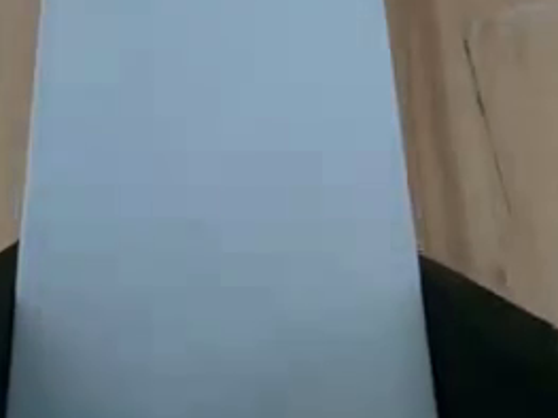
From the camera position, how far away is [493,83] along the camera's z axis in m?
0.154

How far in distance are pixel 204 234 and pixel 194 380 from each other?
0.054 feet

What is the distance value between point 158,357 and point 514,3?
12.4 cm

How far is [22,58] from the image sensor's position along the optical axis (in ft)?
0.444

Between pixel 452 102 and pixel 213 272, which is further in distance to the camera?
pixel 452 102

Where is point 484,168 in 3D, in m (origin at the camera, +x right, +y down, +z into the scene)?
(0.040, -0.008, 0.148)

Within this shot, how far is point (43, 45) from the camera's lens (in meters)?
0.085

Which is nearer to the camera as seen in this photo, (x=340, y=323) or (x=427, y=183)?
(x=340, y=323)

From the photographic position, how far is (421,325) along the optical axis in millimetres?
89

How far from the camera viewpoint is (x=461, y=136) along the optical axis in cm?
14.9

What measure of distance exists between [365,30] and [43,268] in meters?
0.052

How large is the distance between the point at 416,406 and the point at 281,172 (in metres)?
0.030

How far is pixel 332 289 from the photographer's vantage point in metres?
0.083

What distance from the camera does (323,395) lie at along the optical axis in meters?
0.079

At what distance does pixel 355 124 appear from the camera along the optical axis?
8.9 cm

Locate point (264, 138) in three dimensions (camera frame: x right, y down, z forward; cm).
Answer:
(-0.2, -0.9, 8.6)

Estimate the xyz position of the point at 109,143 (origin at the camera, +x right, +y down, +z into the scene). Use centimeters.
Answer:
(-2.1, -0.8, 8.2)

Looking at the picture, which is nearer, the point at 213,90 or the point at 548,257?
the point at 213,90

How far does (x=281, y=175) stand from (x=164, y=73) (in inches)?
0.76

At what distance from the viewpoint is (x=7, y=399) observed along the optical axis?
0.242ft
